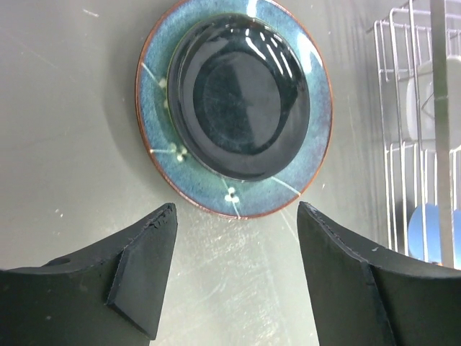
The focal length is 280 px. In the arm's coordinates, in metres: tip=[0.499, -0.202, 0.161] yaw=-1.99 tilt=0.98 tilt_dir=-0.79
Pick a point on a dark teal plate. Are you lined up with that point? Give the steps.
Dark teal plate: at (233, 174)
Spot straight below the gripper: (180, 198)
Gap right in the image ≈ 0.046 m
Gap up in the image ≈ 0.020 m
Image right, in the arm's axes = (cos(yaw), sin(yaw)) = (cos(-1.99), sin(-1.99)) = (-0.407, -0.913)
Image up, in the arm's axes = (-sin(yaw), cos(yaw)) = (0.913, -0.407)
Move = gap right × image right + gap up × image up = 0.046 × (-0.407, -0.913) + 0.020 × (0.913, -0.407) = (0.000, -0.050) m
New position = tip + move = (0.499, -0.202) + (0.000, -0.050) = (0.499, -0.252) m
Distance to move = √(0.000² + (-0.050)²) = 0.050 m
Lined up (within 0.02 m)? 0.050 ≥ 0.02, so no
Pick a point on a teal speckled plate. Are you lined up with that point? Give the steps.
Teal speckled plate: at (218, 194)
Spot straight below the gripper: (180, 198)
Gap right in the image ≈ 0.039 m
Gap up in the image ≈ 0.002 m
Image right, in the arm's axes = (cos(yaw), sin(yaw)) = (cos(-1.99), sin(-1.99)) = (-0.407, -0.913)
Image up, in the arm's axes = (-sin(yaw), cos(yaw)) = (0.913, -0.407)
Move = gap right × image right + gap up × image up = 0.039 × (-0.407, -0.913) + 0.002 × (0.913, -0.407) = (-0.014, -0.036) m
New position = tip + move = (0.499, -0.202) + (-0.014, -0.036) = (0.485, -0.238) m
Distance to move = √((-0.014)² + (-0.036)²) = 0.039 m
Lined up (within 0.02 m)? 0.039 ≥ 0.02, so no
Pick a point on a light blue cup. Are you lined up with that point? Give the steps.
Light blue cup: at (415, 227)
Spot straight below the gripper: (180, 198)
Gap right in the image ≈ 0.357 m
Gap up in the image ≈ -0.056 m
Image right, in the arm's axes = (cos(yaw), sin(yaw)) = (cos(-1.99), sin(-1.99)) = (-0.407, -0.913)
Image up, in the arm's axes = (-sin(yaw), cos(yaw)) = (0.913, -0.407)
Move = gap right × image right + gap up × image up = 0.357 × (-0.407, -0.913) + (-0.056) × (0.913, -0.407) = (-0.196, -0.303) m
New position = tip + move = (0.499, -0.202) + (-0.196, -0.303) = (0.303, -0.505) m
Distance to move = √((-0.196)² + (-0.303)²) = 0.361 m
Lined up (within 0.02 m)? 0.361 ≥ 0.02, so no
